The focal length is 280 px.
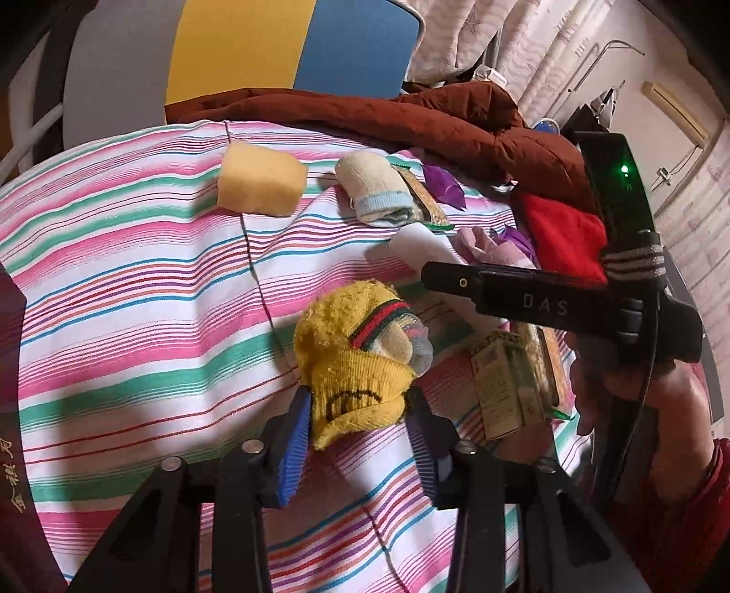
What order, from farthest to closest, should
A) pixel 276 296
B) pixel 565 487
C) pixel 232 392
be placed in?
pixel 276 296
pixel 232 392
pixel 565 487

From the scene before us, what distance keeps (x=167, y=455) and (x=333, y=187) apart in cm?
23.0

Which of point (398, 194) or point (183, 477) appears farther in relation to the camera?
point (398, 194)

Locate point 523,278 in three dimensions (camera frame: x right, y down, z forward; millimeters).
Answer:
(69, -17, 103)

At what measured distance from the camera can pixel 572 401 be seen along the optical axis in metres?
0.199

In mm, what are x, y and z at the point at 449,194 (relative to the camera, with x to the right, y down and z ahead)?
(106, -146, 295)

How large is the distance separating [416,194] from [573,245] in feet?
0.759

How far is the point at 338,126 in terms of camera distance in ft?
0.971

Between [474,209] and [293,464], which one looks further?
[474,209]

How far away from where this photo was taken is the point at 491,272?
114 mm

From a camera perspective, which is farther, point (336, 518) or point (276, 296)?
point (276, 296)

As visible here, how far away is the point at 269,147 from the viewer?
24.6cm

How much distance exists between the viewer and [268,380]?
13.2 cm

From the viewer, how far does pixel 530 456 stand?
0.158 metres

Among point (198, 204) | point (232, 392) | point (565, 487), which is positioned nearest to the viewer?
point (565, 487)

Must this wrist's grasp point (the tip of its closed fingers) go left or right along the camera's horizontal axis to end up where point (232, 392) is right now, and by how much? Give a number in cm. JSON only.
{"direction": "left", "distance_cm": 6.2}

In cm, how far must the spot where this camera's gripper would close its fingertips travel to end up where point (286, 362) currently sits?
4.0

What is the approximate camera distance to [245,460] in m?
0.068

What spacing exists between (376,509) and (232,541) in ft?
0.298

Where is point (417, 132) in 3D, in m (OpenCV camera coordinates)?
(0.074, -0.237, 0.297)

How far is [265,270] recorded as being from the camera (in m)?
0.160

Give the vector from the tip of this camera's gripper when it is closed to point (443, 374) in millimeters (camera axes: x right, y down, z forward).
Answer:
(54, 1, 42)

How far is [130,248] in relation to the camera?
13.8cm

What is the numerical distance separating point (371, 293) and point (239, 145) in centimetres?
15.4

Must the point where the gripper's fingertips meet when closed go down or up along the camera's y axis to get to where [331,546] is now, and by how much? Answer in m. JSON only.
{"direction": "down", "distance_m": 0.069}

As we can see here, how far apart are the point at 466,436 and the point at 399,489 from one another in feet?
0.184

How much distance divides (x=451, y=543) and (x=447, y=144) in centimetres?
41.6
